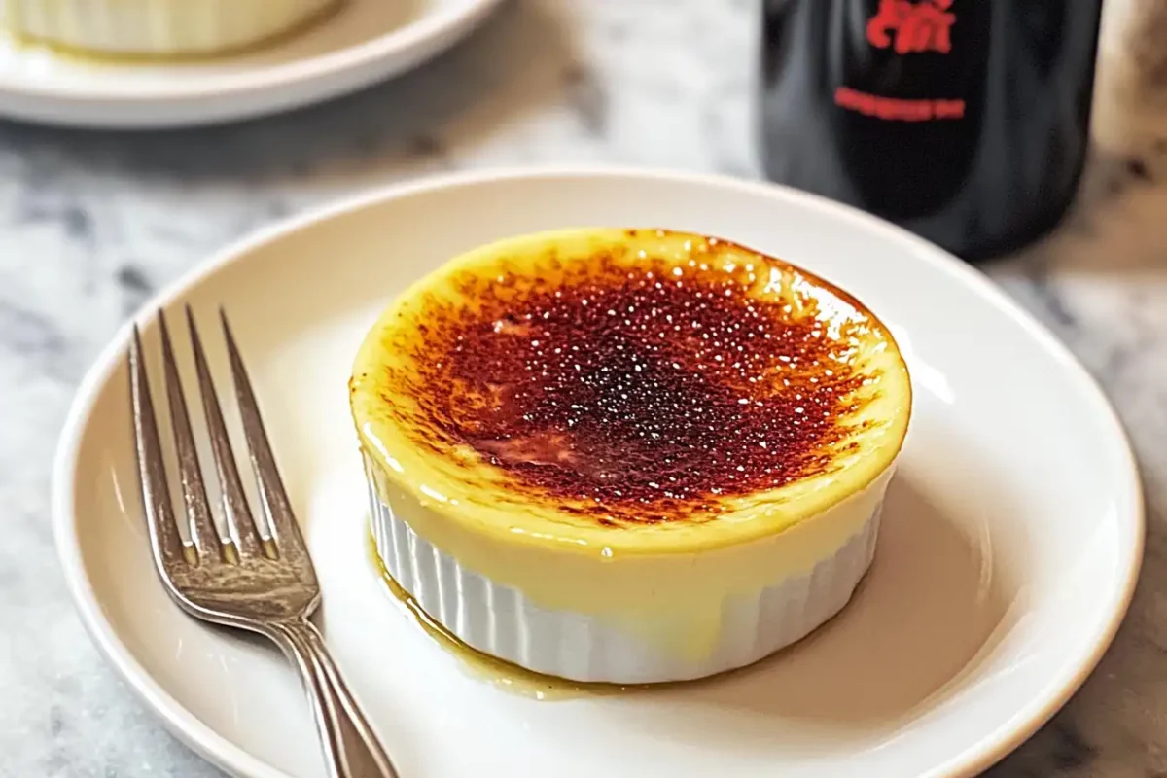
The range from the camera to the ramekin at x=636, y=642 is 0.354 m.
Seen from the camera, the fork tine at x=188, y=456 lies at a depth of 0.386 m.
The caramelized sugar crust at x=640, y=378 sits 0.389 m from the camera.
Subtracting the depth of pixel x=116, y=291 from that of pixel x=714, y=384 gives -0.075 m.
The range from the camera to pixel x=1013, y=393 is 0.404 m.
